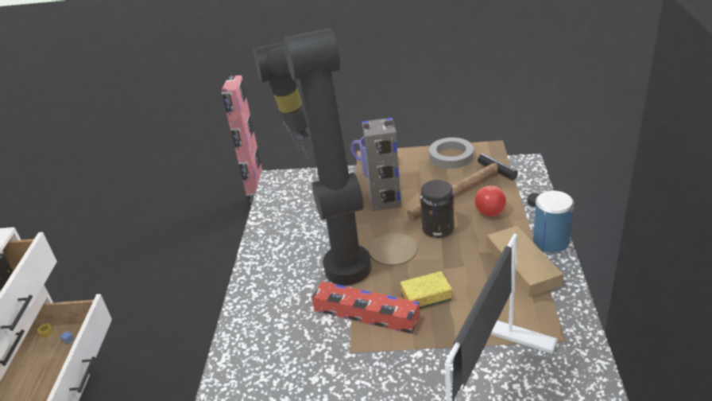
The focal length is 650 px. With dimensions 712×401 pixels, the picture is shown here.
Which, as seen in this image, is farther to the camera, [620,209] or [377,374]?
[620,209]

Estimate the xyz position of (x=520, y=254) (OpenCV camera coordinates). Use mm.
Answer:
(331, 108, 1306)

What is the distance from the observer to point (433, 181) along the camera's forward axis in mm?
1401

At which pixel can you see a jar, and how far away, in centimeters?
(437, 208), 136.9 centimeters

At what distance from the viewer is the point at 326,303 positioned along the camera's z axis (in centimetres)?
124.9

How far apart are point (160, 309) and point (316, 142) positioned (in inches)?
59.74

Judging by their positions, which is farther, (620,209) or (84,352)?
(620,209)

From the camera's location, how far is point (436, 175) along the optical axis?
161.9 cm

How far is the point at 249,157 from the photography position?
8.940ft

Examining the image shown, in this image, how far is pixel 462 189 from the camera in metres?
1.535

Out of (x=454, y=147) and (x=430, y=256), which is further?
(x=454, y=147)

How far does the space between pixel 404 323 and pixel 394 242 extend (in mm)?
262

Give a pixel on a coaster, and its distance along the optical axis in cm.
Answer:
[392, 249], 140.0 cm

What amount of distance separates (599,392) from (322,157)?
24.32 inches

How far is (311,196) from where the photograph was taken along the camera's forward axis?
160.0 centimetres

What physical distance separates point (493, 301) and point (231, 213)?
207.6 cm

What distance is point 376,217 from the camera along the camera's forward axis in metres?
1.504

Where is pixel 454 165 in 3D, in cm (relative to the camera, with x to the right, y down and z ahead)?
(24.8, -8.7, 163.1)

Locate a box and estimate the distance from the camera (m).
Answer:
(382,163), 1.451 m

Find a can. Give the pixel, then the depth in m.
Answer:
(553, 221), 1.294 m

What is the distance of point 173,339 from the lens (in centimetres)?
231.8
